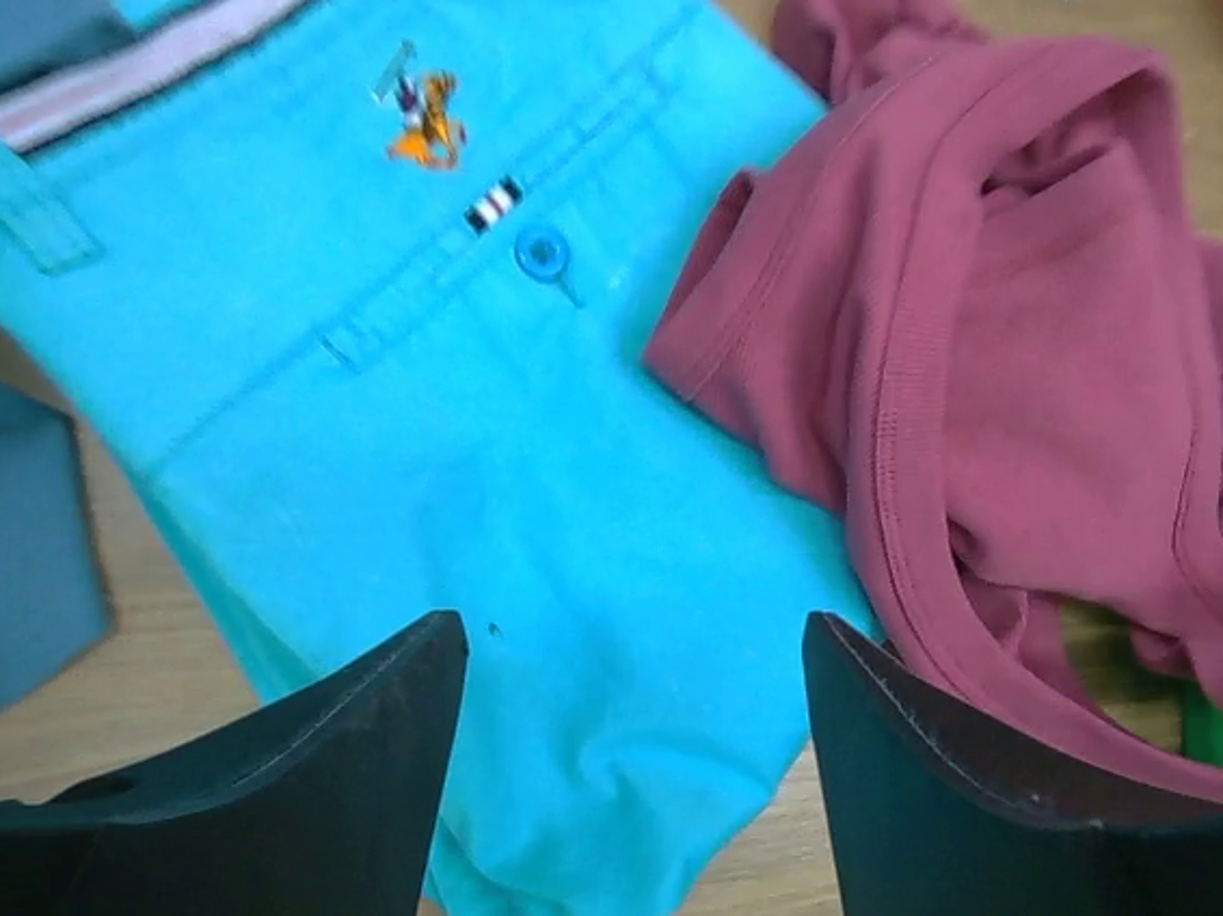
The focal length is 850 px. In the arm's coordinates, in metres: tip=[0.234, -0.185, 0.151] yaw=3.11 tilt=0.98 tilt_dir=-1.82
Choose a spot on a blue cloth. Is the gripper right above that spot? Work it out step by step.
Blue cloth: pixel (372, 422)
Where the gripper would land: (537, 618)
Offset right in the picture ≈ -0.048 m
Offset up in the picture ≈ 0.055 m
Picture right, in the arm's axes = (cos(yaw), sin(yaw)) = (cos(3.11), sin(3.11)) = (-1.000, 0.032)
Picture up, in the arm's axes = (-sin(yaw), cos(yaw)) = (-0.032, -1.000)
Move = offset right * picture right + offset up * picture up = -0.048 * (-1.000, 0.032) + 0.055 * (-0.032, -1.000) = (0.046, -0.057) m
Target = tip + move = (0.234, -0.185) + (0.046, -0.057) = (0.280, -0.242) m
Length of the move = sqrt(0.046^2 + (-0.057)^2) = 0.073 m
Lined up (within 0.02 m)? 0.073 >= 0.02, so no
